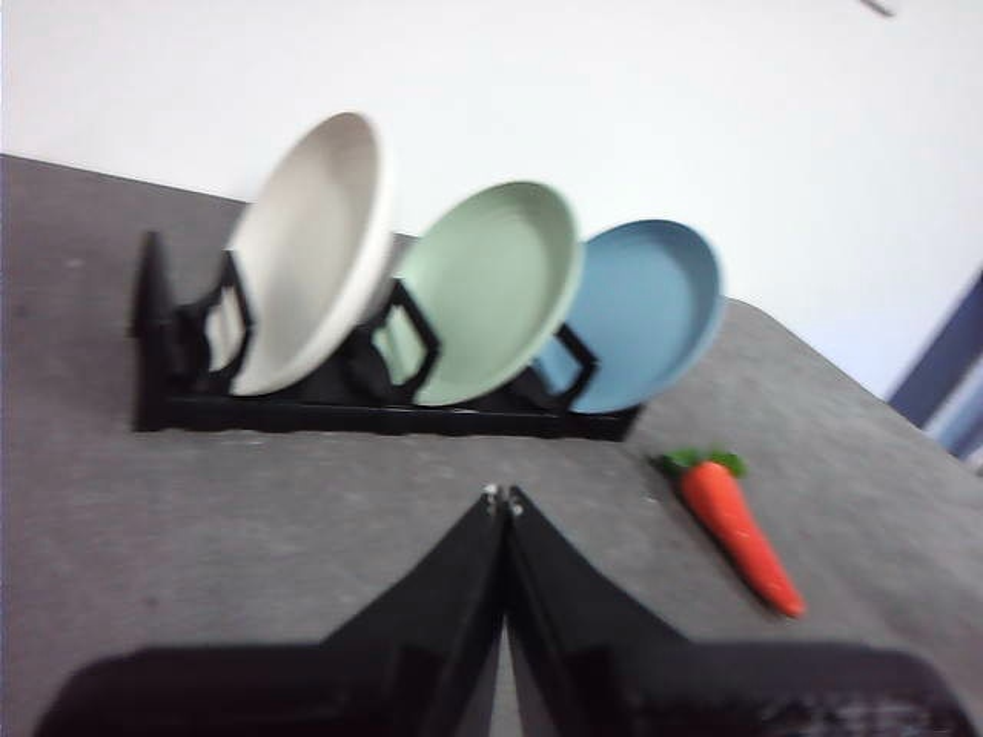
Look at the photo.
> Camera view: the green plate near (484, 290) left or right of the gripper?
Left.
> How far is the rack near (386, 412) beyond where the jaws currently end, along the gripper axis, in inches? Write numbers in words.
Fourteen inches.
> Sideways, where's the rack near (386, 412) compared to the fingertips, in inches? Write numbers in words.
Left by three inches.
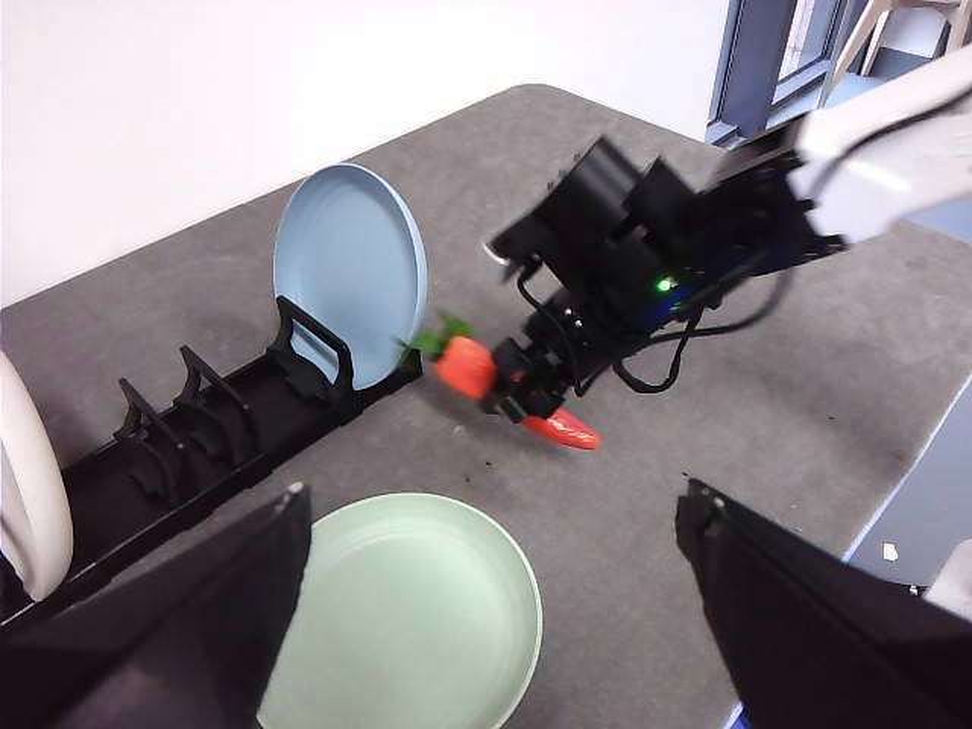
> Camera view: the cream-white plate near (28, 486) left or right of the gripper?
Left.
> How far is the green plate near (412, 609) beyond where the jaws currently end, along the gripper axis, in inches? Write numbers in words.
Eleven inches.
